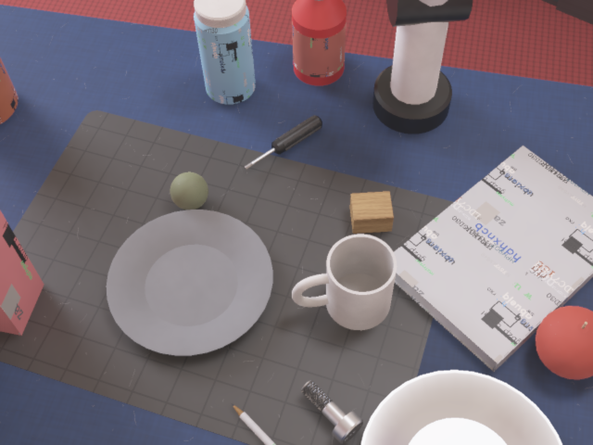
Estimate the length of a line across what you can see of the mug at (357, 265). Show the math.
Real size: about 9.4 cm
Edge pixels: (333, 317), (371, 236)
Size in the image = sqrt((371 - 333)^2 + (317 - 236)^2) = 89 px
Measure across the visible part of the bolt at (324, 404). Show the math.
Real size: about 6.7 cm
Edge pixels: (304, 384), (354, 434)
Size in the image = sqrt((354 - 304)^2 + (434 - 384)^2) = 71 px
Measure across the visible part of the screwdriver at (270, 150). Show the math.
Real size: about 11.0 cm
Edge pixels: (244, 168), (320, 119)
Size in the image = sqrt((320 - 244)^2 + (168 - 119)^2) = 90 px
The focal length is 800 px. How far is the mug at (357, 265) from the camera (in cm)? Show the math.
Distance from the camera = focal length * real size / size in the image = 800 * 9.4 / 89 = 84.5 cm
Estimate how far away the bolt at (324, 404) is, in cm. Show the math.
Distance from the camera = focal length * real size / size in the image = 800 * 6.7 / 71 = 75.5 cm
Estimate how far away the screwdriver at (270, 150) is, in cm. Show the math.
Distance from the camera = focal length * real size / size in the image = 800 * 11.0 / 90 = 97.8 cm
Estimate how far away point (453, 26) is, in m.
2.24
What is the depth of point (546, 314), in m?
0.80
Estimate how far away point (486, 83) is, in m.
1.00
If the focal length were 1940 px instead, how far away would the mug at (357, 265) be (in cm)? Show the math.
Distance from the camera = focal length * real size / size in the image = 1940 * 9.4 / 89 = 204.9 cm
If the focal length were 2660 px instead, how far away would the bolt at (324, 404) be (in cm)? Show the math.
Distance from the camera = focal length * real size / size in the image = 2660 * 6.7 / 71 = 251.0 cm
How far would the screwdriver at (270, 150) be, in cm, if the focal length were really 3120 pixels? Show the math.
Distance from the camera = focal length * real size / size in the image = 3120 * 11.0 / 90 = 381.3 cm
